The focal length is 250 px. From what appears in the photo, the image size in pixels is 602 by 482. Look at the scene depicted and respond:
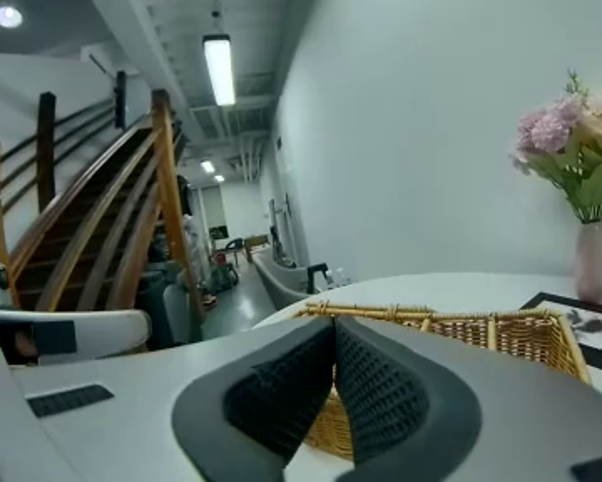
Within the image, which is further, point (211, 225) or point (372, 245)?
point (211, 225)

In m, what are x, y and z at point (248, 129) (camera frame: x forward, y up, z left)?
(3.950, 1.811, 0.912)

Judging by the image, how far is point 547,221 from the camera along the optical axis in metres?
0.36

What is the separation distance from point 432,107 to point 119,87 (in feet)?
19.33

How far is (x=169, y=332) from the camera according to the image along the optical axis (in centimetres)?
182.6

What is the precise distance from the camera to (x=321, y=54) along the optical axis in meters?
1.24

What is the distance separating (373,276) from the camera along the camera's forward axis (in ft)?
4.12

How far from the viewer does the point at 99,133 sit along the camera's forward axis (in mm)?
3551

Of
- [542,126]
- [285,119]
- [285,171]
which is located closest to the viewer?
[542,126]

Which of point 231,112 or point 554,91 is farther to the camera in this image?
point 231,112

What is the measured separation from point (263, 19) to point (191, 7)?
64.0 centimetres

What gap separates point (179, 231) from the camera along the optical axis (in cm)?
252.6

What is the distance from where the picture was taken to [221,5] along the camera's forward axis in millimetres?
1491

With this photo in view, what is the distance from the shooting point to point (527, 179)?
1.252 feet

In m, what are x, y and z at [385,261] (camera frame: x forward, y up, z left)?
(1.094, -0.099, -0.369)

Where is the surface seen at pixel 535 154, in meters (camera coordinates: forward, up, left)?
(0.250, 0.106, -0.322)

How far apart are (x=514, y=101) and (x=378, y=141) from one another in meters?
0.58

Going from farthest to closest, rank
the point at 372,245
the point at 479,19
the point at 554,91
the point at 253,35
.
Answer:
the point at 253,35 > the point at 372,245 > the point at 479,19 > the point at 554,91

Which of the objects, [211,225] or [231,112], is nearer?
[231,112]

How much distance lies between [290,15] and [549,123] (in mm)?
2373

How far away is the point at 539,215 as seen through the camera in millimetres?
378

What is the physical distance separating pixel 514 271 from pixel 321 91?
1.40 m

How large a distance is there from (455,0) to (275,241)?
167.82 inches
